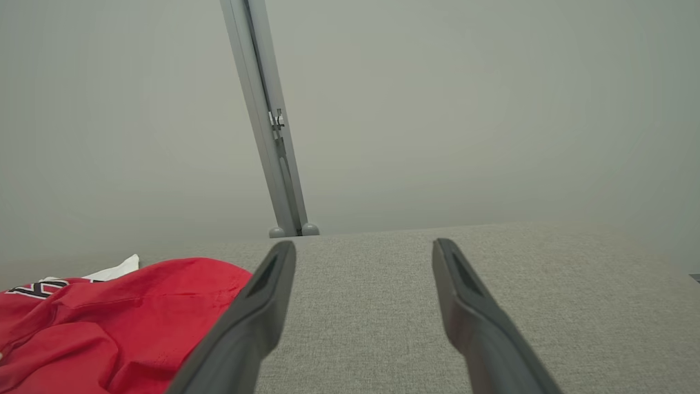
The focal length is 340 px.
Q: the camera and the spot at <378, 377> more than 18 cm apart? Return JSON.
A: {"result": true}
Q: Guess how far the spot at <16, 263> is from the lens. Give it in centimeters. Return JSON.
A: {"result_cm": 53.2}
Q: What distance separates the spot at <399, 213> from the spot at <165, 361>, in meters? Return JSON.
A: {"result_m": 0.579}
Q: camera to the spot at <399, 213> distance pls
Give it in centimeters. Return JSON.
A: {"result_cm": 76.5}
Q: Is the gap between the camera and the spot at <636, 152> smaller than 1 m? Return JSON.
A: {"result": true}
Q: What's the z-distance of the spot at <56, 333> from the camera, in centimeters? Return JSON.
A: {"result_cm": 29.9}
